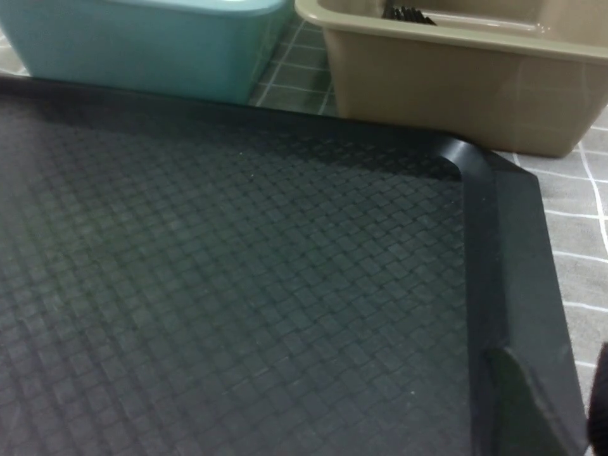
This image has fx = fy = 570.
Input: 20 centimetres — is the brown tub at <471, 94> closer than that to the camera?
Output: nope
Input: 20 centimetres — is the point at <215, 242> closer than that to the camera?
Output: nope
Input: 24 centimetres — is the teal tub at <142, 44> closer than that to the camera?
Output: nope
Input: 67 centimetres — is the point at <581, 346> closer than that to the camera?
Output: yep
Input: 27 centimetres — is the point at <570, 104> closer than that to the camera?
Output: nope
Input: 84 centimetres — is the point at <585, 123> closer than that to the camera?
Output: yep
